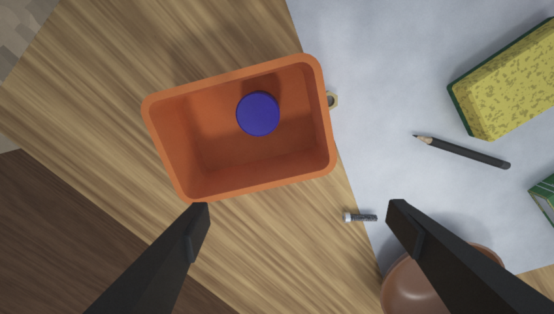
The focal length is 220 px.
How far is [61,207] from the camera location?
0.32 meters

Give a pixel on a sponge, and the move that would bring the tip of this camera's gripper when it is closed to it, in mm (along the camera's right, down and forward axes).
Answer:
(507,85), offset (183, -86, 79)

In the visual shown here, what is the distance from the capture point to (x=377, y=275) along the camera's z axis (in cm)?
28.5

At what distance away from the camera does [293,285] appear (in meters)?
0.29

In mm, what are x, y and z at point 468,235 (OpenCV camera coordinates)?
(231, 94, 264)

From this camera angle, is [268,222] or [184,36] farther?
[268,222]

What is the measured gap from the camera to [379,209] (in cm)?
25.2

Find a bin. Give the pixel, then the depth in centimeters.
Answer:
(234, 156), 22.7 centimeters

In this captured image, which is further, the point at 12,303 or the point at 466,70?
the point at 12,303

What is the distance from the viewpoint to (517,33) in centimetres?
19.3

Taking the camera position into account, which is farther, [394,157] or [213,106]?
[394,157]

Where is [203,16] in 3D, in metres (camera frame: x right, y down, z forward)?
(-0.063, -0.121, 0.189)

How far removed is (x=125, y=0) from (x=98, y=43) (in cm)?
4.5

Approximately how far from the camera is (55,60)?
0.655 feet

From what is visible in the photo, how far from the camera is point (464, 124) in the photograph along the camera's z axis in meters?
0.22

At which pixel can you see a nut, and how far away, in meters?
(334, 99), 0.203 meters

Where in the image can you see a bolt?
(358, 217)

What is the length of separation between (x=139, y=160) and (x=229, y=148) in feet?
0.32

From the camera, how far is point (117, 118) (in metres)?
0.22

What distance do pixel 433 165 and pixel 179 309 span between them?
42.0cm

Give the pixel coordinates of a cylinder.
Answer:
(258, 113)

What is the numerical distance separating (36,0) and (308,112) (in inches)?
48.43

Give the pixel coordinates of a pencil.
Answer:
[464, 152]
